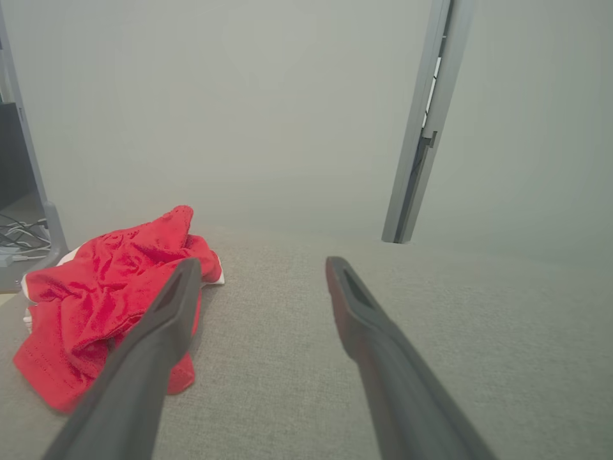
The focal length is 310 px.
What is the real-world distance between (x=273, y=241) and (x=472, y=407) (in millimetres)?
308

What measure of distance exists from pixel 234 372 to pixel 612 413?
283mm

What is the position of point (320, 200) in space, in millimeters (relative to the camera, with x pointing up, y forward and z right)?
(71, 776, 30)

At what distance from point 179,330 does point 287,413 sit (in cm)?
17.4

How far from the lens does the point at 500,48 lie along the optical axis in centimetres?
63.0

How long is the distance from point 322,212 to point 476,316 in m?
0.494

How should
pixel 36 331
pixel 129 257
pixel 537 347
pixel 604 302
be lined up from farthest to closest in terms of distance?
pixel 604 302 > pixel 129 257 > pixel 537 347 > pixel 36 331

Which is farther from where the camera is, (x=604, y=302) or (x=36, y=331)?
(x=604, y=302)

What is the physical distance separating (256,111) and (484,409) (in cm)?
65.8

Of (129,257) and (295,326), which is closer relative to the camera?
(295,326)

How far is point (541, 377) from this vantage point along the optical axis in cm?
26.4

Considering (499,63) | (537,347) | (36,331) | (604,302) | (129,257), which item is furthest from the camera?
(499,63)

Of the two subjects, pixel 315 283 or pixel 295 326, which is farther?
pixel 315 283

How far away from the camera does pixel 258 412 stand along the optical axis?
0.211m

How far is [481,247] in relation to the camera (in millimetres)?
791

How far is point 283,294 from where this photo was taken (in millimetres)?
332

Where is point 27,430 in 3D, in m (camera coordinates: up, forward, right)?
(-0.136, 0.180, -0.188)

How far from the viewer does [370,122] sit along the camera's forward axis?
69.6 cm

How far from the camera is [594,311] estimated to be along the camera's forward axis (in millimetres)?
363

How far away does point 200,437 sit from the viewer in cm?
19.2

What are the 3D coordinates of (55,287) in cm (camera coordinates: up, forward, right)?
(-5.8, 28.2, -25.1)

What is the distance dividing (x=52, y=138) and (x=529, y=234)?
3.965 feet

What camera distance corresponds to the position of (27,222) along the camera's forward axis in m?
1.286
